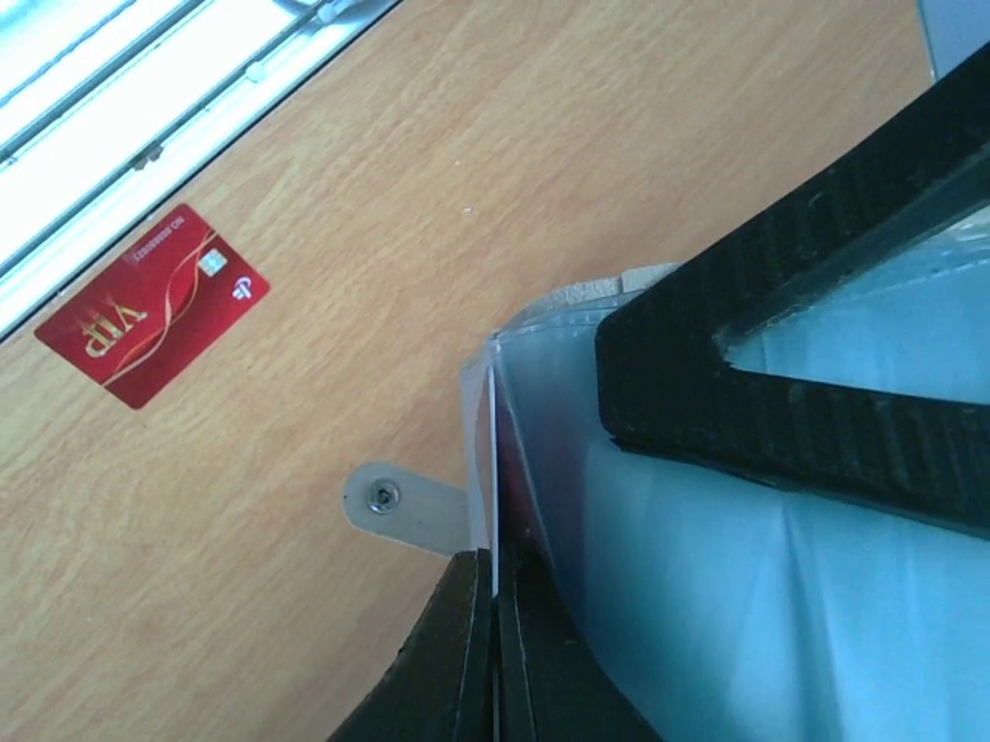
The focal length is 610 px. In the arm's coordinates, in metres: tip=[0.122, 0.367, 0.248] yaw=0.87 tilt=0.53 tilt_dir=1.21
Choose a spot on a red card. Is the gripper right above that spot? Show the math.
Red card: pixel (180, 286)
Spot straight below the gripper: (261, 316)
Error right in the picture ≈ -0.034 m
Error up in the picture ≈ 0.017 m
Picture right, in the arm's axes = (cos(yaw), sin(yaw)) = (cos(0.87), sin(0.87)) = (0.645, 0.764)
Picture up, in the arm's axes = (-sin(yaw), cos(yaw)) = (-0.764, 0.645)
Move = error right × picture right + error up × picture up = -0.034 × (0.645, 0.764) + 0.017 × (-0.764, 0.645) = (-0.035, -0.015) m
Goal = tip + move = (0.122, 0.367) + (-0.035, -0.015) = (0.087, 0.352) m
Distance to move = √((-0.035)² + (-0.015)²) = 0.038 m
Lined up (within 0.02 m)? 0.038 ≥ 0.02, so no
